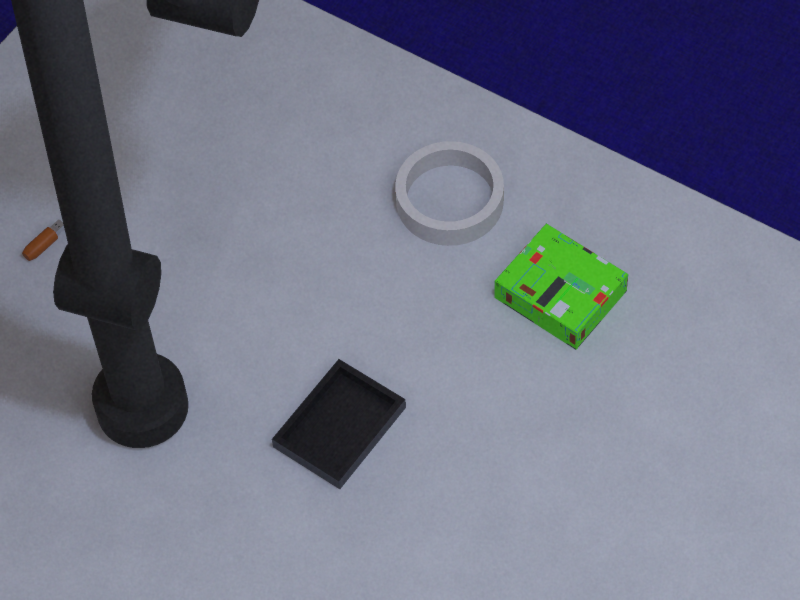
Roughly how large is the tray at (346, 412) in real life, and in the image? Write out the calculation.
Real size ≈ 9.4 cm
Edges: (303, 466), (373, 380)
Apparent size = √((373 − 303)² + (466 − 380)²) = 111 px
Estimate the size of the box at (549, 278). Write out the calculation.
Real size ≈ 9.0 cm
Edges: (516, 257), (606, 314)
Apparent size = √((606 − 516)² + (314 − 257)²) = 107 px
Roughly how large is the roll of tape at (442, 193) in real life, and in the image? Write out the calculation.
Real size ≈ 9.2 cm
Edges: (396, 193), (503, 193)
Apparent size = 503 − 396 = 107 px
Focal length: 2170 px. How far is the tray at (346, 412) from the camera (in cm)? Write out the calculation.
Distance from the camera = focal length × real size ÷ apparent size = 2170 × 9.4 ÷ 111 = 183.8 cm
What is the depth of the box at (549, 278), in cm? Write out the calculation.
Distance from the camera = focal length × real size ÷ apparent size = 2170 × 9.0 ÷ 107 = 182.5 cm
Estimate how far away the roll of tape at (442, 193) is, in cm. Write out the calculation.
Distance from the camera = focal length × real size ÷ apparent size = 2170 × 9.2 ÷ 107 = 186.6 cm
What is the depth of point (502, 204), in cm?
187.8
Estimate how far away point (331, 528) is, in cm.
172.9
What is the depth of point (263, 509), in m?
1.740
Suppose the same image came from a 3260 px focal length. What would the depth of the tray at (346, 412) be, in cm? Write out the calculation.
Distance from the camera = focal length × real size ÷ apparent size = 3260 × 9.4 ÷ 111 = 276.1 cm
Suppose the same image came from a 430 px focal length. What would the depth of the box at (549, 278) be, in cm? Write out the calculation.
Distance from the camera = focal length × real size ÷ apparent size = 430 × 9.0 ÷ 107 = 36.2 cm
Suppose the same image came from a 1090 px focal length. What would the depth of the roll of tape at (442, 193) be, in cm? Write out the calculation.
Distance from the camera = focal length × real size ÷ apparent size = 1090 × 9.2 ÷ 107 = 93.7 cm
